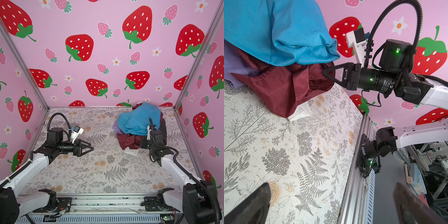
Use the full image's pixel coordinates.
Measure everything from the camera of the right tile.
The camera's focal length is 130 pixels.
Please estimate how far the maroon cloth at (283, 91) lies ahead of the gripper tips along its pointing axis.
Looks like 23.1 centimeters.
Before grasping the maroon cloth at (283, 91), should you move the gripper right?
No.
